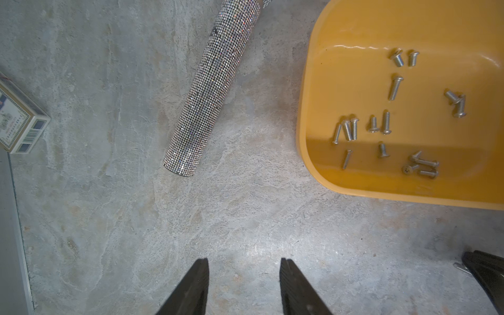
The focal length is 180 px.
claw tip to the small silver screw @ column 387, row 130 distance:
21.0cm
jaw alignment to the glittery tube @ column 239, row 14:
Left by 0.7cm / up by 13.1cm
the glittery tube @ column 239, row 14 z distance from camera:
16.9cm
